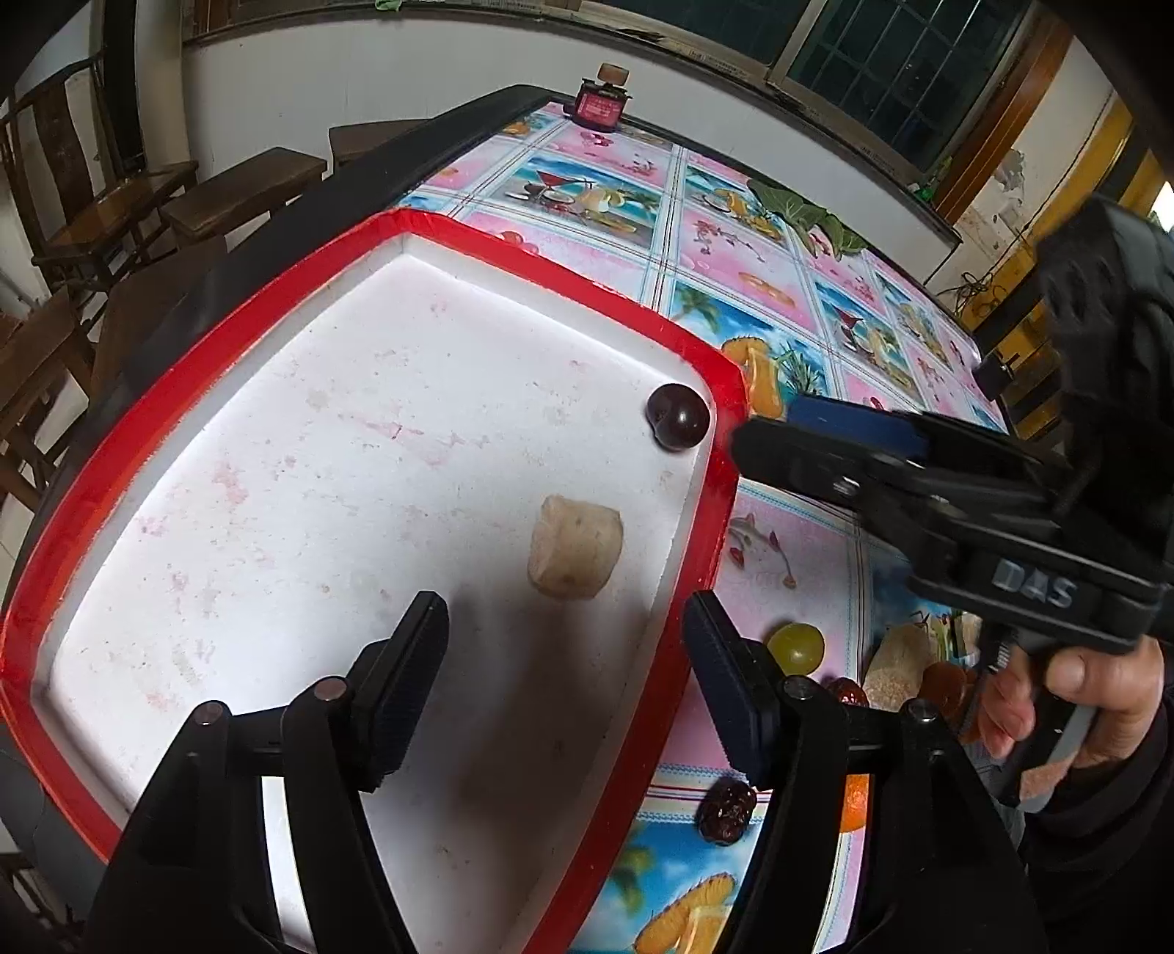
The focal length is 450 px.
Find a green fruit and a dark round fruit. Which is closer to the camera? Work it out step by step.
Green fruit: pixel (797, 643), depth ~ 15.4 cm
Dark round fruit: pixel (679, 415), depth ~ 18.7 cm
Depths: 15.4 < 18.7
Closer: green fruit
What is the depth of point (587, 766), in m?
0.13
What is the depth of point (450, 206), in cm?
26.2
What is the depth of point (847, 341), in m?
0.32
